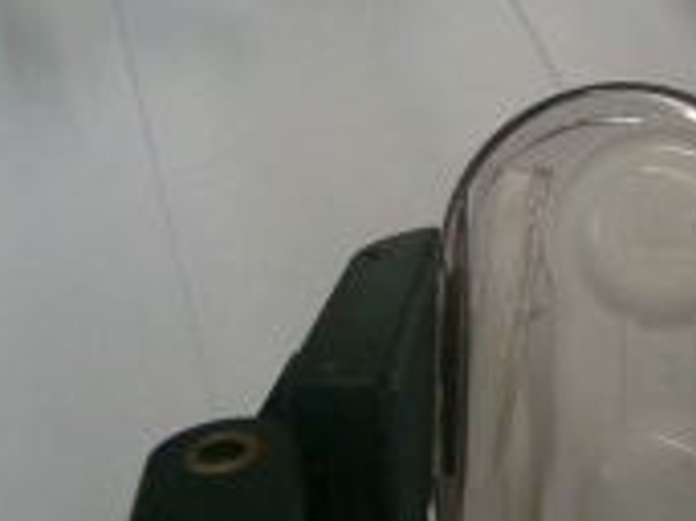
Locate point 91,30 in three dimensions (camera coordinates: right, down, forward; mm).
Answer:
(-62, -57, 238)

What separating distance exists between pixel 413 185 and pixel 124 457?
0.261 feet

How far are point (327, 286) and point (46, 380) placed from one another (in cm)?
5.7

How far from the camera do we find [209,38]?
230 millimetres

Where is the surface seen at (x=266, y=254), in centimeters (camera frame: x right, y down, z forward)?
(-1.6, -0.1, 19.7)

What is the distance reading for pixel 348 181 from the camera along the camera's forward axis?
0.662 feet

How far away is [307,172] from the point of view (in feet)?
0.672

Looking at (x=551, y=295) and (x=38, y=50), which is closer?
(x=551, y=295)

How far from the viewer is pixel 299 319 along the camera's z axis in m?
0.187

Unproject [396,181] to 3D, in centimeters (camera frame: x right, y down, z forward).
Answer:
(1.1, -1.8, 19.9)

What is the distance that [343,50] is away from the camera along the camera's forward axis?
0.723 feet

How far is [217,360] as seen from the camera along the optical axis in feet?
0.613

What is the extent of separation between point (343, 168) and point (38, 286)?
0.068 meters

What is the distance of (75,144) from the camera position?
0.724 ft

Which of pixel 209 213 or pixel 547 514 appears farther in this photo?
pixel 209 213

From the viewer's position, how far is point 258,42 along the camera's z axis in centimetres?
22.6

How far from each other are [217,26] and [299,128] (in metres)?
0.040

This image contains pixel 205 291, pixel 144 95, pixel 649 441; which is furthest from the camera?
pixel 144 95

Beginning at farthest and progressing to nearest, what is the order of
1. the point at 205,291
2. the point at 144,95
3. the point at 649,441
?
the point at 144,95
the point at 205,291
the point at 649,441

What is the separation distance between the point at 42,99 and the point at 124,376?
78 millimetres

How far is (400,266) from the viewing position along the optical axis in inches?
3.60

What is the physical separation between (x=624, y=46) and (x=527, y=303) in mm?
143

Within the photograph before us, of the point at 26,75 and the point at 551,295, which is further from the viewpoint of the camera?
the point at 26,75
